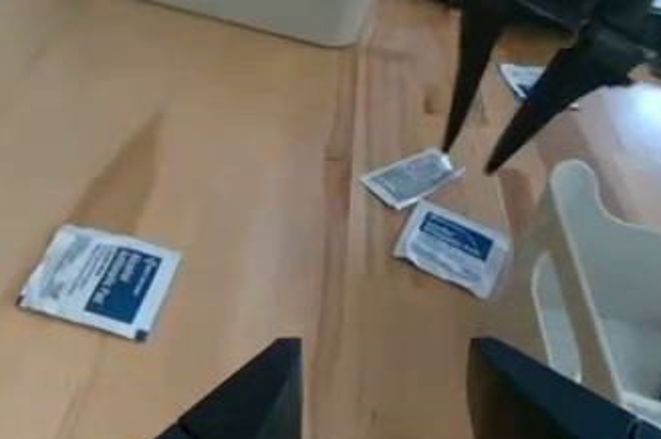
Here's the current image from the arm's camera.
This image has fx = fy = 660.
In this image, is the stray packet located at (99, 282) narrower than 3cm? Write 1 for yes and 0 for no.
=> 0
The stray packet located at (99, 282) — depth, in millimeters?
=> 261mm
